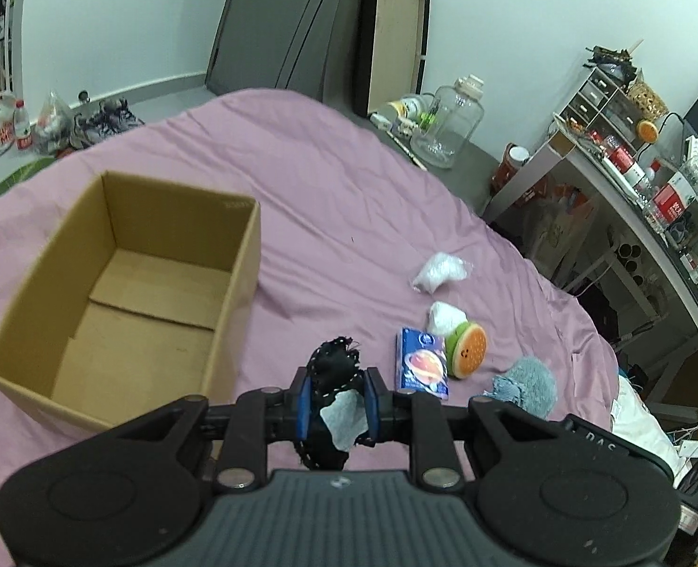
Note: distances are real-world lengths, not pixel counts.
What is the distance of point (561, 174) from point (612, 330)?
520mm

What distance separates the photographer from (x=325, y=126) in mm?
587

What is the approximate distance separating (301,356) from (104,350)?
177mm

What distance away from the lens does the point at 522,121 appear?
88.0 cm

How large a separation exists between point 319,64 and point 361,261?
1.060 metres

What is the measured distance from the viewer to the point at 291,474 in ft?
0.195

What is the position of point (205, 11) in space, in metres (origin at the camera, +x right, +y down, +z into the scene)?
(-0.610, -1.189, 1.084)

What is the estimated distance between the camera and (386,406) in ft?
0.334

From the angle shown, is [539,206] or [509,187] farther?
[539,206]

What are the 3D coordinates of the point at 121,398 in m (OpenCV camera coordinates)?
(-0.178, 0.090, 0.223)

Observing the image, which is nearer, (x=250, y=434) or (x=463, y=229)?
(x=250, y=434)

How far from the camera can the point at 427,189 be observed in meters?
0.581

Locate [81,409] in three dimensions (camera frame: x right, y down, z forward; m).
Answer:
(-0.208, 0.098, 0.202)

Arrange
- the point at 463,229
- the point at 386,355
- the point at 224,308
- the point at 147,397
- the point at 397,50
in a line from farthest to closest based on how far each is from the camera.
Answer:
the point at 397,50, the point at 463,229, the point at 386,355, the point at 147,397, the point at 224,308

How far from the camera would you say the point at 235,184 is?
0.417 metres

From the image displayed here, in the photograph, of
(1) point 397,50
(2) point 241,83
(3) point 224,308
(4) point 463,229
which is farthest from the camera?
(2) point 241,83

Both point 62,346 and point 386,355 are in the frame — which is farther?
point 386,355

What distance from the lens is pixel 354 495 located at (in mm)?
55

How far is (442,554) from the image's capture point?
40 mm

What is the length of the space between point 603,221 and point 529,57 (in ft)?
1.684

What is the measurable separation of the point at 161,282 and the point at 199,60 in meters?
1.541

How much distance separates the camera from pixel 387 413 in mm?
98

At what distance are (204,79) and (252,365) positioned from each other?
5.502ft
